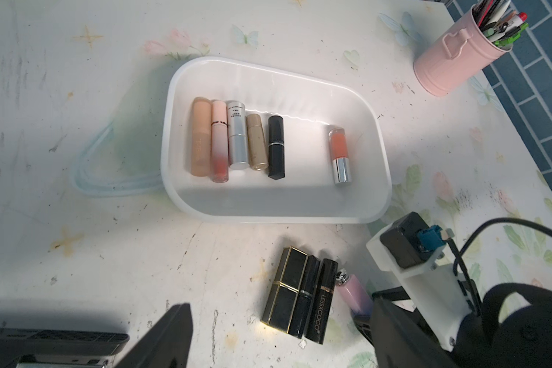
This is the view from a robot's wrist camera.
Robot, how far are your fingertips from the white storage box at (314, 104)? It measures 27.8 cm.
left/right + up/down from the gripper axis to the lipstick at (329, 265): Move 5.6 cm right and 13.7 cm down.
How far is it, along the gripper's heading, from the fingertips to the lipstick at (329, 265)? 14.3 cm ahead.
